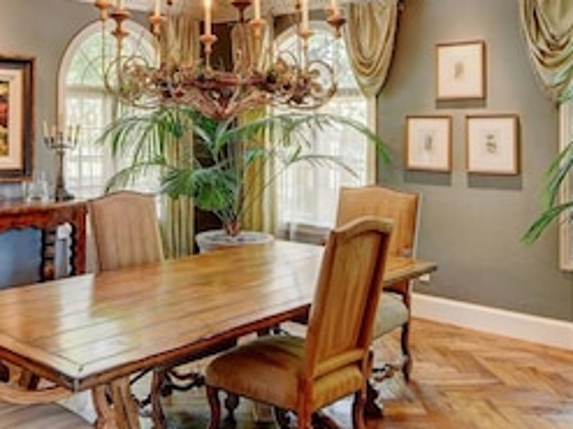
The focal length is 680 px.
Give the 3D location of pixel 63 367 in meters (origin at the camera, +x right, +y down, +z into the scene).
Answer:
(-0.65, 0.44, 1.97)

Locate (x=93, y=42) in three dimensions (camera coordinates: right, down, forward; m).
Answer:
(-1.61, -1.43, 5.37)

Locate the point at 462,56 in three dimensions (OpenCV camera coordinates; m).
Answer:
(1.25, -1.16, 5.03)

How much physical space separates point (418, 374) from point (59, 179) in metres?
2.63

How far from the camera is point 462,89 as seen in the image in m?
5.04

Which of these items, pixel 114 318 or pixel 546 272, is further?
pixel 546 272

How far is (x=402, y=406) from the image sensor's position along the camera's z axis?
3.76 m

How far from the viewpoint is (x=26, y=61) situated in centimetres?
480

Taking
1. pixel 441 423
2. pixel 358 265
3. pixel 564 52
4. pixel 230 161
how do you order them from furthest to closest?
pixel 230 161
pixel 564 52
pixel 441 423
pixel 358 265

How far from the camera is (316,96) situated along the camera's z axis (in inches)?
116

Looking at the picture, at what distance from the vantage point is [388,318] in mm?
3609

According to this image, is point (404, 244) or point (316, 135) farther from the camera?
point (316, 135)

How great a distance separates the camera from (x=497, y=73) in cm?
493

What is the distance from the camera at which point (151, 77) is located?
8.54ft

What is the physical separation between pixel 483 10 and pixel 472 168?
1128mm

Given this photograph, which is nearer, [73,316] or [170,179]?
[73,316]

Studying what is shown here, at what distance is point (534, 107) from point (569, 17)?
0.63m

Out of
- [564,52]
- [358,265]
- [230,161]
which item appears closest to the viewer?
[358,265]

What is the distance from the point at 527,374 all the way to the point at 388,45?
8.11 ft

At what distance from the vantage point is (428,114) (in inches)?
205

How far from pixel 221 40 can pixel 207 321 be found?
13.6 ft

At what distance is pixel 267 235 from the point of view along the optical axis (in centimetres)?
545

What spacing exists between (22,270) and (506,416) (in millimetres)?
3397
